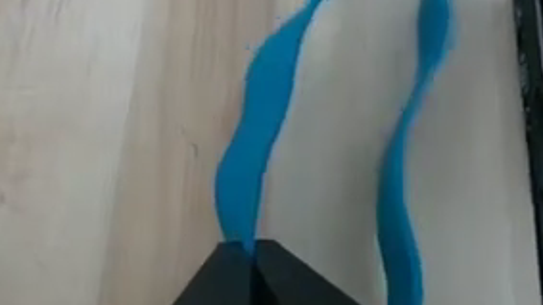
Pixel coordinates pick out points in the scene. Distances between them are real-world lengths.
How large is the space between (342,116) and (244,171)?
0.093ft

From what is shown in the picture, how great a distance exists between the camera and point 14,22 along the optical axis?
127 mm

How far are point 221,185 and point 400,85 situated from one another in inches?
2.04

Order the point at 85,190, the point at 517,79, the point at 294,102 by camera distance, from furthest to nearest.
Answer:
1. the point at 517,79
2. the point at 294,102
3. the point at 85,190

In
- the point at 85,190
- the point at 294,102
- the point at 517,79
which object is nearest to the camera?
the point at 85,190

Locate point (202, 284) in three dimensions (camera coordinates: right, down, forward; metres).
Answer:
(-0.010, 0.018, 0.085)

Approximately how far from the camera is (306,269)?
0.305 feet

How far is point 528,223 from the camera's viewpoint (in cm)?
14.9

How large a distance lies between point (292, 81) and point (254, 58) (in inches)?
0.40

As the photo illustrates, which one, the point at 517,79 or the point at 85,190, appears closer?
the point at 85,190

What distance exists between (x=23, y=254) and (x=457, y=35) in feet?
0.381

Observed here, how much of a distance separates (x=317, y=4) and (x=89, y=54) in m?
0.055

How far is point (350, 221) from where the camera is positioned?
13.5 cm

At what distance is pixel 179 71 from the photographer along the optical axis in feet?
0.442

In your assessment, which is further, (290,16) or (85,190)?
(290,16)

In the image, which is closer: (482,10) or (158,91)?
(158,91)

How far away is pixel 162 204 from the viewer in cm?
12.3

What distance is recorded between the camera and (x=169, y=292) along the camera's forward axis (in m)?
0.117

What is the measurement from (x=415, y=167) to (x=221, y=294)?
7.6 centimetres

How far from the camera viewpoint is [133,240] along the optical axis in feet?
0.389

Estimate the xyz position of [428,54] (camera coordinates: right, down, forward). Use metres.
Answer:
(0.037, -0.024, 0.156)

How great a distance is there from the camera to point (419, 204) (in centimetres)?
14.2

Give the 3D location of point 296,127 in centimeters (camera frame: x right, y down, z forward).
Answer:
(0.5, -0.5, 13.9)
